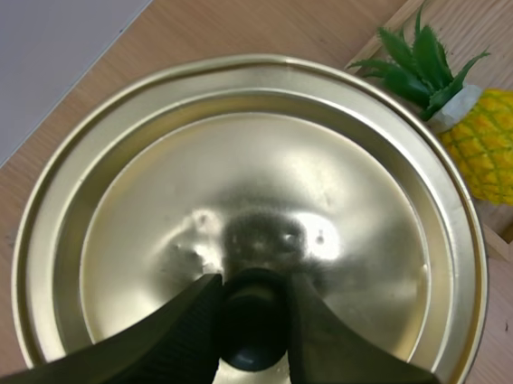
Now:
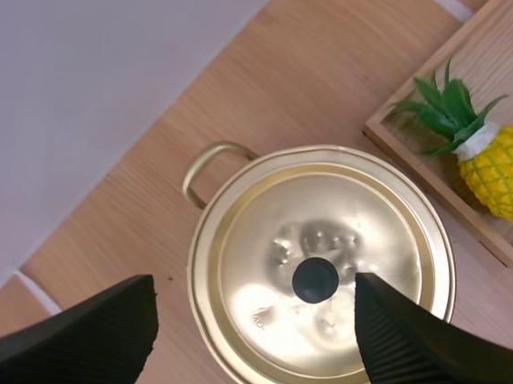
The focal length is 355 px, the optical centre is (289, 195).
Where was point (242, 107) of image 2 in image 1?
hidden
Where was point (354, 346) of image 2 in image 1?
hidden
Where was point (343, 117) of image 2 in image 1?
hidden
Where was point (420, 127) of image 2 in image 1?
hidden
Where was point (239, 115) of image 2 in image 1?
hidden
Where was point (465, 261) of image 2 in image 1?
hidden
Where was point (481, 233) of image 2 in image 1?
hidden
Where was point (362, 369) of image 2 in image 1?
hidden
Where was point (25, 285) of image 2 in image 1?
out of view
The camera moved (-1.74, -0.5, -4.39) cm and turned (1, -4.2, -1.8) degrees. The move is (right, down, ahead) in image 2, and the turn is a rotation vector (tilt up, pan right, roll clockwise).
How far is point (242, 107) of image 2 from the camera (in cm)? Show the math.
In image 1: hidden, so can't triangulate
Depth by eye ≈ 27.4 cm
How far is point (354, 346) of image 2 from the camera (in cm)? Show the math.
In image 1: hidden, so can't triangulate
Depth by eye ≈ 19.4 cm
